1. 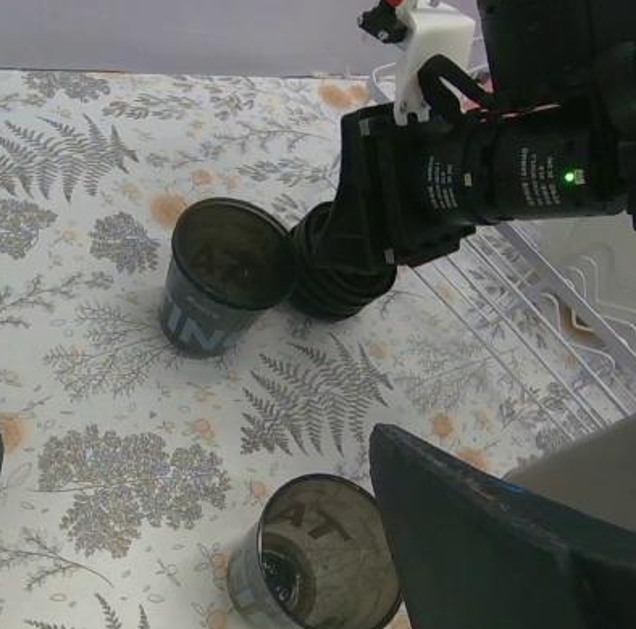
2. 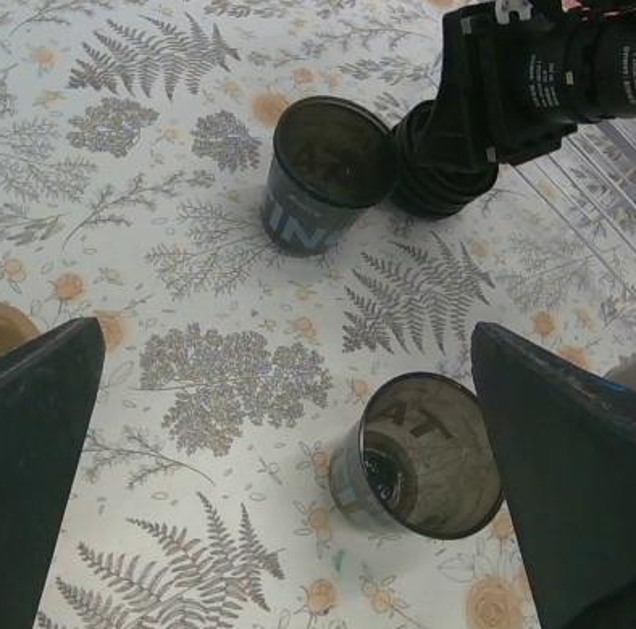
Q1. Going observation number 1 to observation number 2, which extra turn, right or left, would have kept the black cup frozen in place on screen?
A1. Right

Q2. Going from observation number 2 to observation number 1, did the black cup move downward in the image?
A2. Yes

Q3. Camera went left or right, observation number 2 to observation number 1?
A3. Right

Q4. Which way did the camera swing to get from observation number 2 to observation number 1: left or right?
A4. Right

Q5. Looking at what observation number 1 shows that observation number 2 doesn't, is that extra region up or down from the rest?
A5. Up

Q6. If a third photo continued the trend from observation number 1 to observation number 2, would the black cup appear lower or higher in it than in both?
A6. Higher

